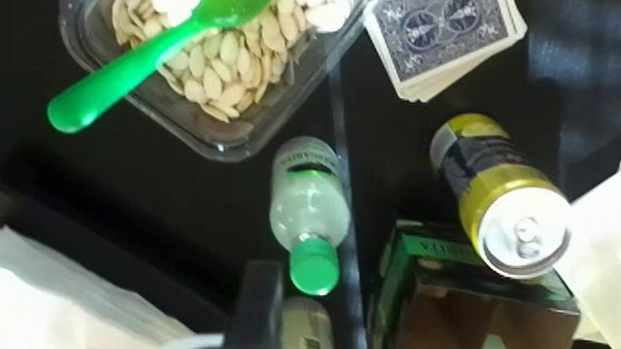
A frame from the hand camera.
<question>Is it more than 30 cm from the camera to the card deck near 449,21?</question>
<answer>Yes</answer>
<question>Tell me the distance from the viewpoint to the open carton near 476,338. Measure in centimetres. Roughly is fine.</question>
<answer>48 cm</answer>
<question>Need the camera-distance difference: the surface at 596,124 minus the green spoon near 146,67. Measure in centimetres. Roughly is fine.</question>
<answer>11 cm</answer>
<question>distance the open carton near 476,338 and the card deck near 449,21
Measure in centimetres. Roughly is fine.</question>
<answer>21 cm</answer>
<question>how far between the surface at 382,155 and the green spoon near 146,67
Measure in centimetres. Roughly is fine.</question>
<answer>19 cm</answer>
